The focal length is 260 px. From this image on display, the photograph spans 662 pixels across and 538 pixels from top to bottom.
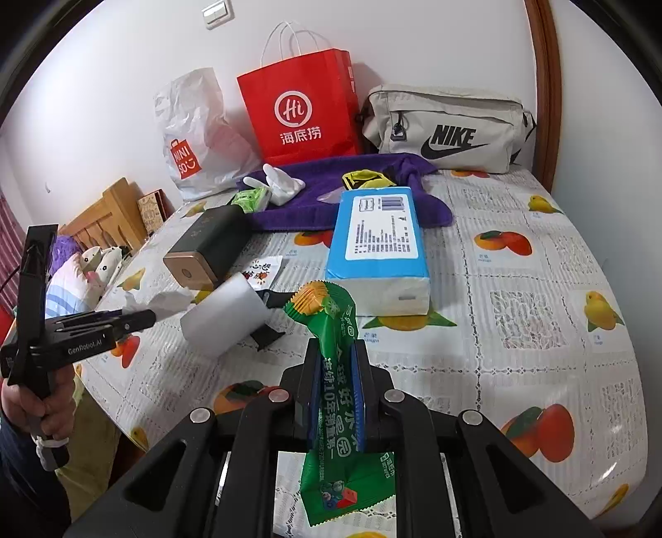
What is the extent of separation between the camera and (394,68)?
1.416 ft

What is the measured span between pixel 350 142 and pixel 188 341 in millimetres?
476

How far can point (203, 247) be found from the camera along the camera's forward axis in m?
0.289

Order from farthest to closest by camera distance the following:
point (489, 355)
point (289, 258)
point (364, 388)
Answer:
point (289, 258), point (489, 355), point (364, 388)

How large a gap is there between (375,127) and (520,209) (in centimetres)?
33.5

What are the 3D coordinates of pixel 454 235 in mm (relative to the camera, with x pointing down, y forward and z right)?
(-61, 307, 155)

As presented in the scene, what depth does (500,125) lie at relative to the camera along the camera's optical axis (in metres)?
0.360

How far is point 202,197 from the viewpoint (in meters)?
0.584

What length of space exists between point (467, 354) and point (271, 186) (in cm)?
41.1

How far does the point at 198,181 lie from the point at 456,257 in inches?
23.05

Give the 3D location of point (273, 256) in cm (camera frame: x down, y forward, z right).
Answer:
(-3.5, 34.4, -8.7)

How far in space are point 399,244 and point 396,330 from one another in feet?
0.258

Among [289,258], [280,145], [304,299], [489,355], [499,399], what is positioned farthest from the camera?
[280,145]

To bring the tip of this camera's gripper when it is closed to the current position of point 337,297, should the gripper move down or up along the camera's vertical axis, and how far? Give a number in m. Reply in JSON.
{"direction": "up", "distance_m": 0.029}

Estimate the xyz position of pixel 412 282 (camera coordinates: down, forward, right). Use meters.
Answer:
(0.001, 0.203, 0.063)

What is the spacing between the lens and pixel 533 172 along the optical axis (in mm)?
505

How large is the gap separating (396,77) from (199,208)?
572mm

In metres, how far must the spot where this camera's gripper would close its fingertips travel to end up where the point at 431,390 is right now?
0.104

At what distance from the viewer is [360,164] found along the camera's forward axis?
1.566 feet

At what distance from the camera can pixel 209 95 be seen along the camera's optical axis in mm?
400

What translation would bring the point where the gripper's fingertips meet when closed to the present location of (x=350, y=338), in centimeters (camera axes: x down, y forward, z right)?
(-1.0, -1.2, 0.5)

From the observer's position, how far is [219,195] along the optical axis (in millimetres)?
566

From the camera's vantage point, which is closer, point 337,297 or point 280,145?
point 337,297

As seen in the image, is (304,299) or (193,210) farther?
(193,210)

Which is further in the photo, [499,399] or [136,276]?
[136,276]

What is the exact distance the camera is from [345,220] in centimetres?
26.6

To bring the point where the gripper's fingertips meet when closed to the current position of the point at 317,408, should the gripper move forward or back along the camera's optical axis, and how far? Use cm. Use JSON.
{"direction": "back", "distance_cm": 5.5}
